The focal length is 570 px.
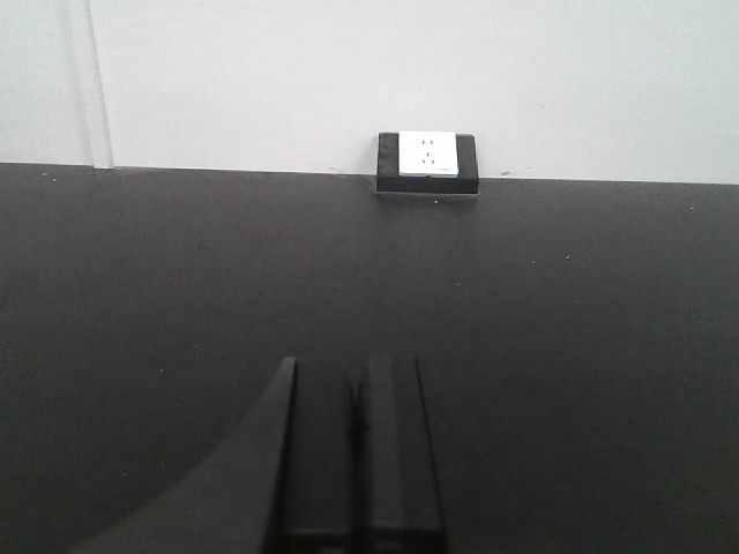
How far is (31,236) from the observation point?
0.64 meters

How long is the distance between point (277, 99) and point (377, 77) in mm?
151

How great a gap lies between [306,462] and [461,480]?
0.02 m

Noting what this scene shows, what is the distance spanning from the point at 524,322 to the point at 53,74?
752mm

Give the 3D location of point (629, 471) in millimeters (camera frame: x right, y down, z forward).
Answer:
(159, 126, 335)

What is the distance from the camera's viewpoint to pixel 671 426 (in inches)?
14.66

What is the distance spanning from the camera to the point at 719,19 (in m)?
0.78

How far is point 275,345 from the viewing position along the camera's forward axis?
447mm

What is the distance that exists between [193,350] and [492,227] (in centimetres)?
40.0

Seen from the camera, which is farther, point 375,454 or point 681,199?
point 681,199

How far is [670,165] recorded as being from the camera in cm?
87.2

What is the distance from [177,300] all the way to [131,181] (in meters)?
0.39

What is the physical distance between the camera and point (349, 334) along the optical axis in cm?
46.6

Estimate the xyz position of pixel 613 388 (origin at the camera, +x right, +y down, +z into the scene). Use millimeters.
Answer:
(183, 95, 409)

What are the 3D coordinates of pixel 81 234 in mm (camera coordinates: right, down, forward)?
(-308, -22, 644)

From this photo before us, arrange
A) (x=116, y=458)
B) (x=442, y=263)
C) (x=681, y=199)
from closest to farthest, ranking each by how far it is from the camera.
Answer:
(x=116, y=458) → (x=442, y=263) → (x=681, y=199)

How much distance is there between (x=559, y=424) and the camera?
0.37 metres

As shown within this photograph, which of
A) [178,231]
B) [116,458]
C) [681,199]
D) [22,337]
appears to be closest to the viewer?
[116,458]

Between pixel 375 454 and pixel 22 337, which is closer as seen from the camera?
pixel 375 454

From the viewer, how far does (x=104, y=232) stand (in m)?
0.65

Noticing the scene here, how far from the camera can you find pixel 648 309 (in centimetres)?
51.4

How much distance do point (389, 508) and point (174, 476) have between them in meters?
0.28

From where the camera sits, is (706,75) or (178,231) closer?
(178,231)
